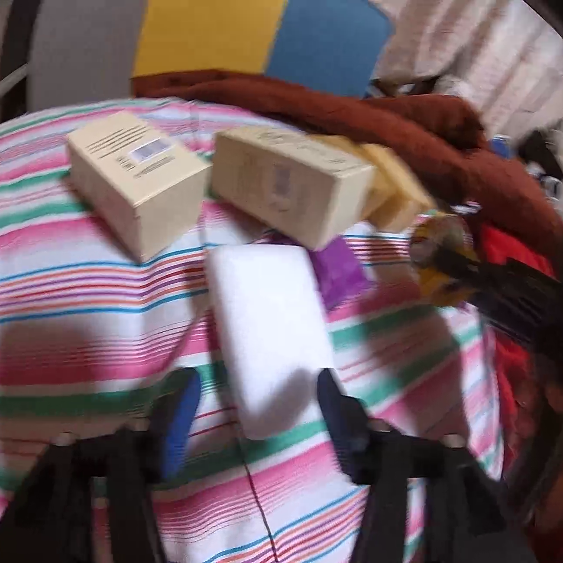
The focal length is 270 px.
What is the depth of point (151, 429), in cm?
7.2
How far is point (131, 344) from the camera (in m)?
0.136
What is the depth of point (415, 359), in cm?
18.5
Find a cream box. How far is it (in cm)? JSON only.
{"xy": [136, 182], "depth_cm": 11.1}
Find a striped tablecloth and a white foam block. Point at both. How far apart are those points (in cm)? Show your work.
Striped tablecloth: pixel (69, 312), depth ≈ 12.5 cm
White foam block: pixel (271, 333), depth ≈ 12.5 cm
Offset across the image ≈ 11.5 cm
Depth offset = 12.5 - 12.5 = 0.0 cm
Distance = √(offset across the image² + depth offset²) = √(11.5² + 0.0²) = 11.5 cm
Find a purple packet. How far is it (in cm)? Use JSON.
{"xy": [340, 270], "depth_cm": 15.8}
